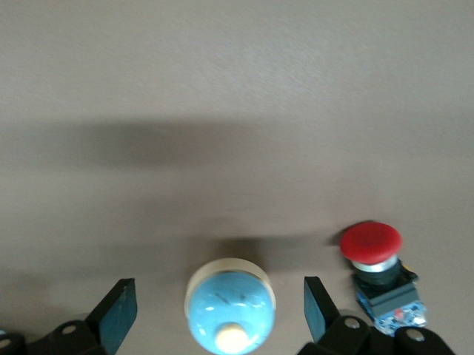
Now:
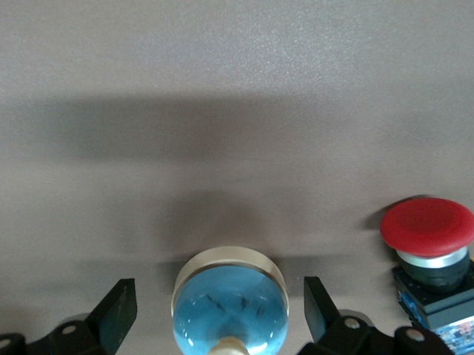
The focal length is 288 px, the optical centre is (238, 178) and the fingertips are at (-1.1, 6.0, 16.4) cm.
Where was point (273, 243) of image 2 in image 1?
[262, 256]
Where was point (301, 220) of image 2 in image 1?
[284, 238]
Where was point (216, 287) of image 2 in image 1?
[223, 288]
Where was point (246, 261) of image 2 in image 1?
[244, 269]
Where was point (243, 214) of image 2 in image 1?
[240, 234]
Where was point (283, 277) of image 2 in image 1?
[270, 282]
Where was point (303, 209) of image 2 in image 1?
[285, 231]
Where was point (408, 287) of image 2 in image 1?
[361, 287]
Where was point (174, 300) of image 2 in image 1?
[188, 298]
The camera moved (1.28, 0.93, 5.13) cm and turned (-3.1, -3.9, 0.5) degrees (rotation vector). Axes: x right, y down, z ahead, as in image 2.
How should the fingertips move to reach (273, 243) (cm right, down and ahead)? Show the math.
In image 1: (262, 256)
Lens distortion: small, but there's too little parallax to triangulate reliably
Depth ≈ 15.2 cm
Right of the camera = (x - centre x) * depth / focal length = (273 - 238) * 15.2 / 288 = 1.8 cm
Down from the camera = (y - centre y) * depth / focal length = (243 - 178) * 15.2 / 288 = 3.4 cm
Offset = (right, down, depth) - fingertips = (1.8, 3.4, 15.2) - (-1.1, 6.0, 16.4) = (2.9, -2.6, -1.2) cm
Would closing now pinch that exact spot? no
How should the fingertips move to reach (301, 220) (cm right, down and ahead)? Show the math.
In image 1: (284, 238)
Lens distortion: small
Without the rotation = (284, 238) rotated by (3.1, 3.9, -0.5) degrees = (304, 222)
Disparity in x = 304 - 301 = 3 px, too small to triangulate
Depth ≈ 14.9 cm
Right of the camera = (x - centre x) * depth / focal length = (301 - 238) * 14.9 / 288 = 3.3 cm
Down from the camera = (y - centre y) * depth / focal length = (220 - 178) * 14.9 / 288 = 2.2 cm
Offset = (right, down, depth) - fingertips = (3.3, 2.2, 14.9) - (-1.1, 6.0, 16.4) = (4.4, -3.8, -1.5) cm
Would closing now pinch that exact spot? no
